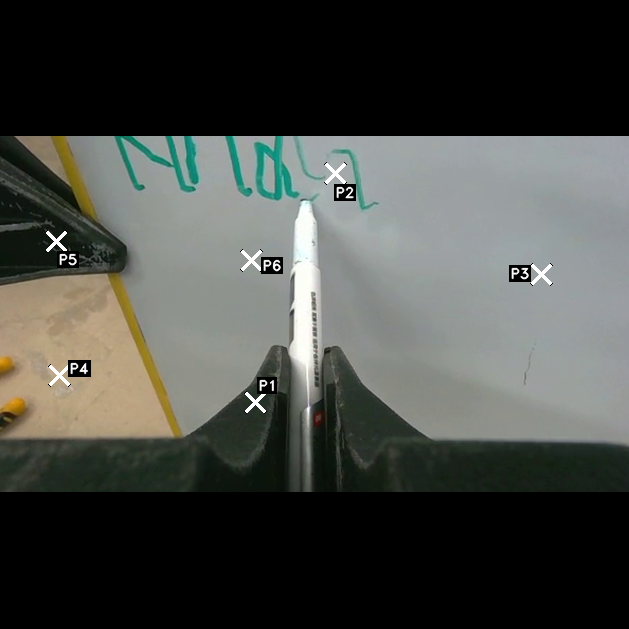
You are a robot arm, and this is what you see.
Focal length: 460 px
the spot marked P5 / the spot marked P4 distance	24.3 cm.
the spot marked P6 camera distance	19.3 cm.
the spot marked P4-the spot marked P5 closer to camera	The spot marked P5.
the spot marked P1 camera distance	10.1 cm.
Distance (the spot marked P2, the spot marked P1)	9.3 cm.
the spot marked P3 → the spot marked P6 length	11.3 cm.
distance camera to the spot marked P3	16.8 cm.
